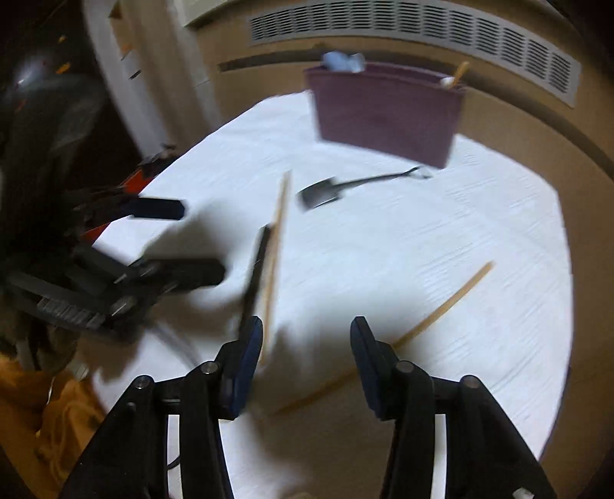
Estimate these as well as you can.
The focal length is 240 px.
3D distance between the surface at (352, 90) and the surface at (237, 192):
0.178 m
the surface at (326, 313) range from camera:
0.165 m
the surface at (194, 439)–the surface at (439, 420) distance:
0.146 m
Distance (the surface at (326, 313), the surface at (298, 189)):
0.139 m
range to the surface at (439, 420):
0.109 m
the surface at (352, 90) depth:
0.209 m
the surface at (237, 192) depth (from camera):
0.257 m
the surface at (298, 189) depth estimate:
0.242 m
